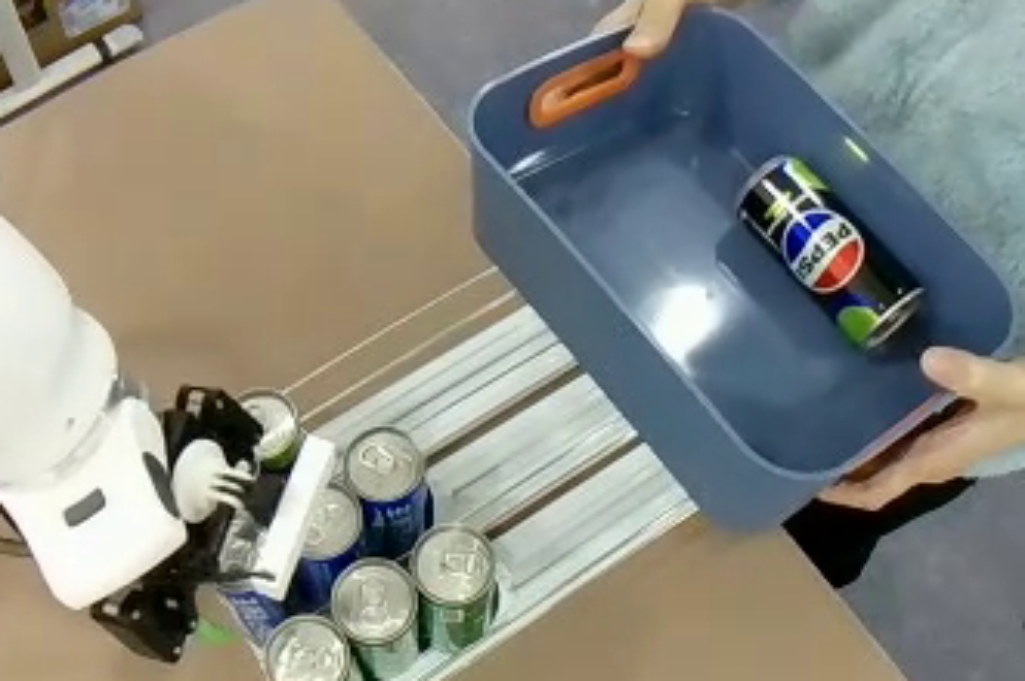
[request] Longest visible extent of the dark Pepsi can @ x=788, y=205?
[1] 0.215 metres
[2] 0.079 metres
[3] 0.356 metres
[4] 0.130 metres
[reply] 4
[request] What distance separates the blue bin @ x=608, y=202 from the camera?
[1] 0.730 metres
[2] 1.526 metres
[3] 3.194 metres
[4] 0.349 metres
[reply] 1
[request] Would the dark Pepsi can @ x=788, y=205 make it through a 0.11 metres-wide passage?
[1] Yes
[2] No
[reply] 1
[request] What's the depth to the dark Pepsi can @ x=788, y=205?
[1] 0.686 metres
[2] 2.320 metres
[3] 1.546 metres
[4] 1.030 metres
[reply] 1
